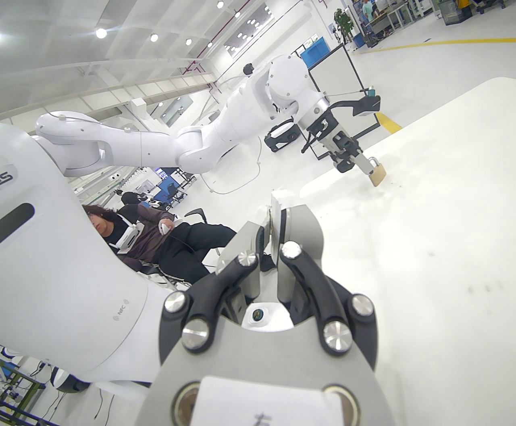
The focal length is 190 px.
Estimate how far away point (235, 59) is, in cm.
523.9
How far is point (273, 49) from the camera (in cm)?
508.0
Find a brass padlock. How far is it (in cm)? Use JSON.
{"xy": [379, 173], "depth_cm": 44.0}
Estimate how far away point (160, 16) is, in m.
3.53
